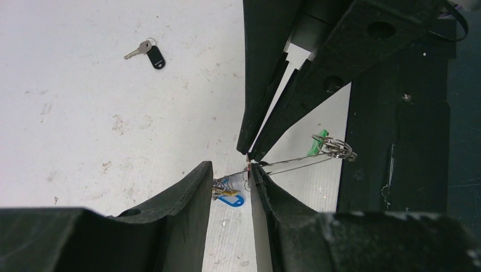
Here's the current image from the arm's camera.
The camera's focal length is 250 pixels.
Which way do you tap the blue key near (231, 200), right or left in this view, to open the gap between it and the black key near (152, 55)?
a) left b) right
b

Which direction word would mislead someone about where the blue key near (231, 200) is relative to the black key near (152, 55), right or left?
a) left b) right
a

